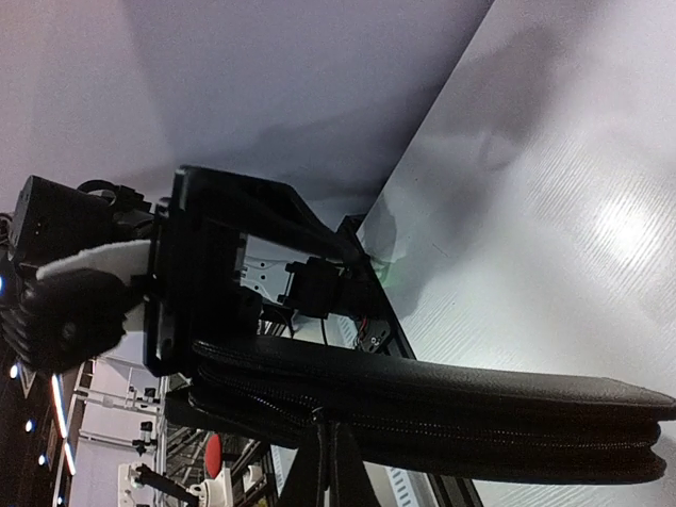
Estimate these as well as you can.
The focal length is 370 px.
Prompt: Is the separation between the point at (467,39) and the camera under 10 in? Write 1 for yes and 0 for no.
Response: 0

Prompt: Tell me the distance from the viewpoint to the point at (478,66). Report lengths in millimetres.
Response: 496

